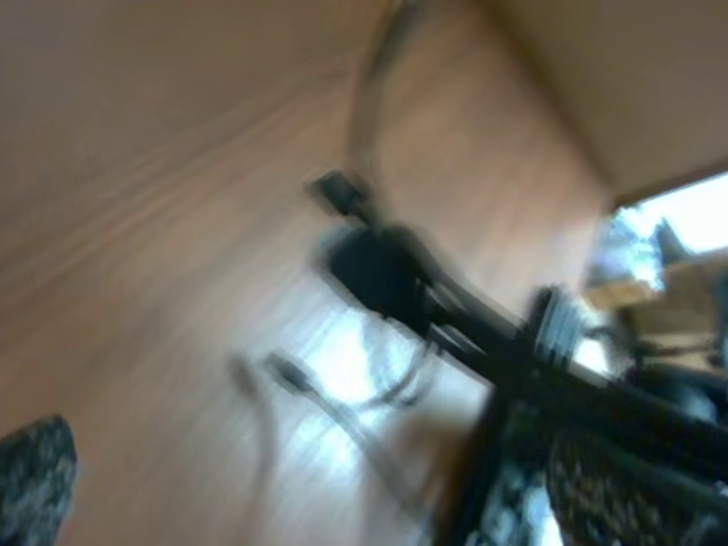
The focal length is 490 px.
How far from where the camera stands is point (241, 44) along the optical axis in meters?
0.381

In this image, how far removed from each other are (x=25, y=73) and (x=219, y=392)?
0.717 ft

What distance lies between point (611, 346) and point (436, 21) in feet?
8.149

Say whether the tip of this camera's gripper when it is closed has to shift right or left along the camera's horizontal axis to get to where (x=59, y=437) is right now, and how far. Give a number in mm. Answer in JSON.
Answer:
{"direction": "left", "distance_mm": 45}

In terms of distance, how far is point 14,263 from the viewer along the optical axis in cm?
23.9

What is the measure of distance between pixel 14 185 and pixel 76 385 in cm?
11.3

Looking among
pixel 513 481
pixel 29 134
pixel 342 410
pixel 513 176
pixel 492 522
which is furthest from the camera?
pixel 513 176

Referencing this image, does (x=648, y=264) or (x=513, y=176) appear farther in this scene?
(x=648, y=264)

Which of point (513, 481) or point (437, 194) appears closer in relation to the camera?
point (513, 481)

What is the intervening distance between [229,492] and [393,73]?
1.358 feet

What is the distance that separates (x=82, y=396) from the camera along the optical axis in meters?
0.244

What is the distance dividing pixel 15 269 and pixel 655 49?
805 mm

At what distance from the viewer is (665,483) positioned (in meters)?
0.074

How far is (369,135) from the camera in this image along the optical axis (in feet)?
1.487

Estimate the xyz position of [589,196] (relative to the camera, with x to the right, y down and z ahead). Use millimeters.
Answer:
(327, -112, 748)

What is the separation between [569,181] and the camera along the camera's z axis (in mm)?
718

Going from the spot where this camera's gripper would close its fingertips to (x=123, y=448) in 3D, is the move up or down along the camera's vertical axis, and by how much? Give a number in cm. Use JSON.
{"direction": "down", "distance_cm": 6.0}

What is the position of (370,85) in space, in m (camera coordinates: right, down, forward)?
(0.006, -0.180, 0.475)

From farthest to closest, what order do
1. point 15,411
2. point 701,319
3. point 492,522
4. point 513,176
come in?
1. point 701,319
2. point 513,176
3. point 492,522
4. point 15,411

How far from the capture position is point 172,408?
0.899 ft

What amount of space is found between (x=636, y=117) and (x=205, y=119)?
0.683 meters

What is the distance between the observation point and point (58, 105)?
275 mm

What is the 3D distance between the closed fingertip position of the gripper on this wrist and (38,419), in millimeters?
207

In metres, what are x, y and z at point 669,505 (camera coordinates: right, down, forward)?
(0.042, 0.032, 0.070)

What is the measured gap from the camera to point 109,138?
290 mm

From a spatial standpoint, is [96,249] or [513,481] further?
[513,481]

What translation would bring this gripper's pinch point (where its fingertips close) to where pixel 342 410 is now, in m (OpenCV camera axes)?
(-0.007, 0.064, 0.258)
